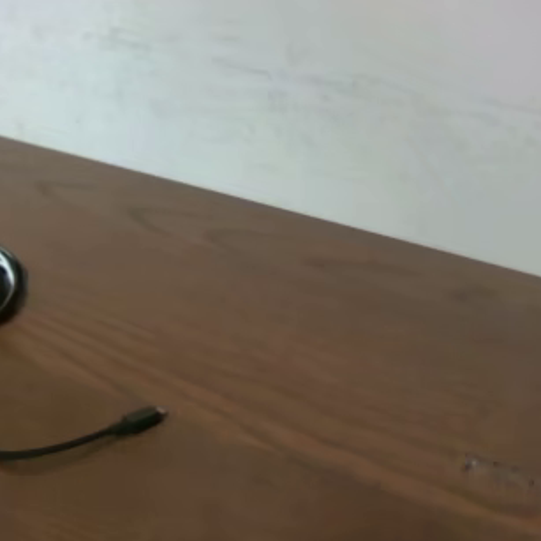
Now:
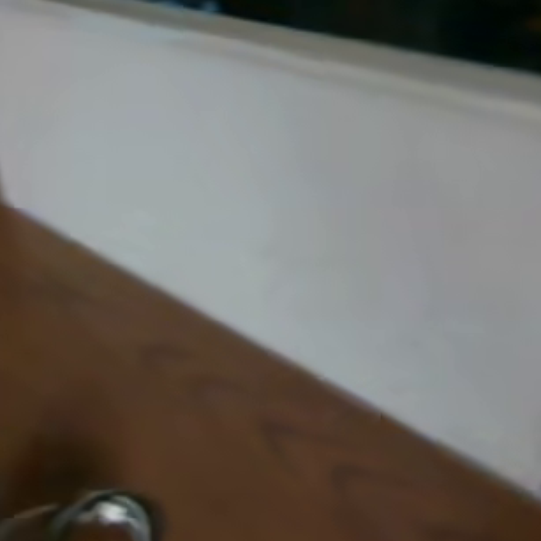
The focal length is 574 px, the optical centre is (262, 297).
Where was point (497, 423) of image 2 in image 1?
[363, 166]
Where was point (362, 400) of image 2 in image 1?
[227, 192]
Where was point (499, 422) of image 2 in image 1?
[365, 163]
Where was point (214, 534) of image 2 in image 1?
[94, 278]
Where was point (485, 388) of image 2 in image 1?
[349, 128]
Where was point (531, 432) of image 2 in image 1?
[394, 163]
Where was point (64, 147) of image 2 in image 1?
out of view
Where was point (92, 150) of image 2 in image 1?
out of view
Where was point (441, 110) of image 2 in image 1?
out of view
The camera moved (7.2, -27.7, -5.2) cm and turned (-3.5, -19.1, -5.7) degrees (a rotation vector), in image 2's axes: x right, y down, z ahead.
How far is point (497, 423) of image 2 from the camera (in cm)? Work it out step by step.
Same point in image 1: (363, 166)
Lens distortion: small
Corrected for the turn = (363, 166) rotated by (3.5, 19.1, 5.7) degrees = (602, 131)
Parallax in y = 131 - 423 = -292 px
Pixels from centre = 131 - 297 = -166 px
Depth = (focal length * move down - pixels from centre * move ahead) / parallax = (574 * (-27.7) - (-166) * (-5.2)) / (-292) = (-15899.8 - 863.2) / (-292) = -16763 / (-292) = 57.4 cm
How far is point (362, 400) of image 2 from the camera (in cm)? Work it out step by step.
Same point in image 1: (227, 192)
Lens distortion: small
Corrected for the turn = (227, 192) rotated by (3.5, 19.1, 5.7) degrees = (436, 157)
Parallax in y = 157 - 400 = -243 px
Pixels from centre = 157 - 297 = -140 px
Depth = (focal length * move down - pixels from centre * move ahead) / parallax = (574 * (-27.7) - (-140) * (-5.2)) / (-243) = (-15899.8 - 728) / (-243) = -16627.8 / (-243) = 68.4 cm
